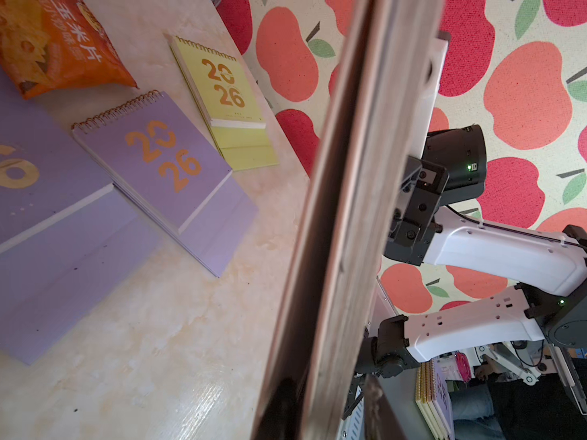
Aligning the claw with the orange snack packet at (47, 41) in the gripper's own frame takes 26.5 cm left and 12.8 cm up.
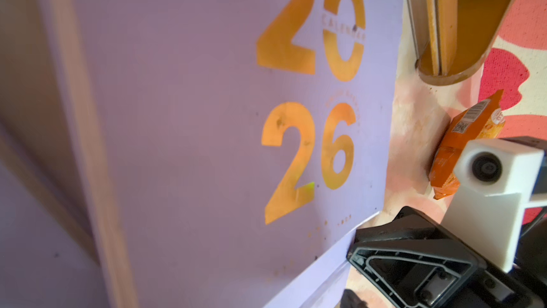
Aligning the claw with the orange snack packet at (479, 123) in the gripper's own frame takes 29.0 cm right and 2.5 cm up.
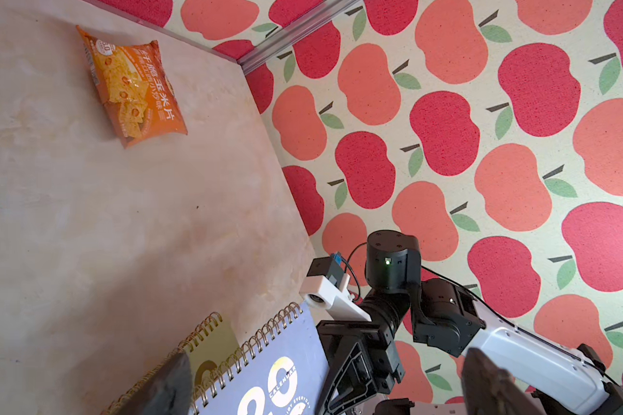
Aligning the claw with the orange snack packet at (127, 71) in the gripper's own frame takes 23.2 cm left and 2.5 cm up.
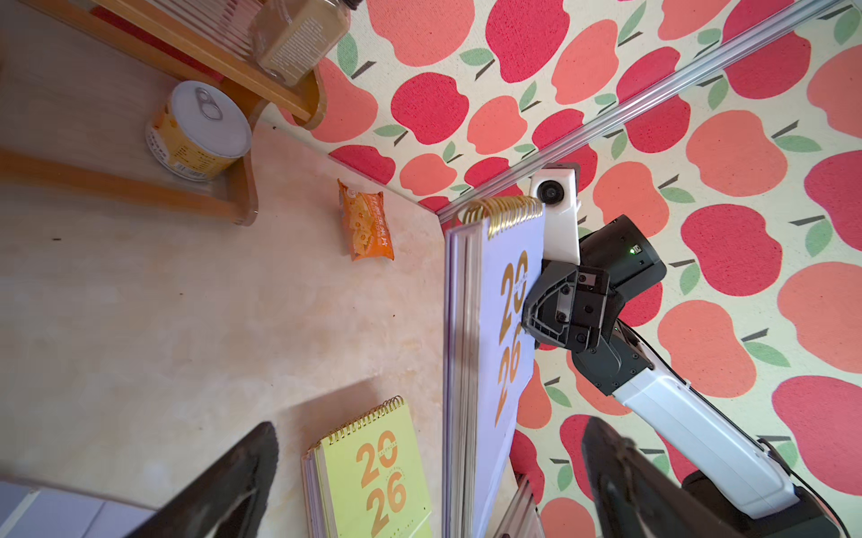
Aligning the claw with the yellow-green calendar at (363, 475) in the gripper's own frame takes 6.6 cm left and 24.8 cm down.
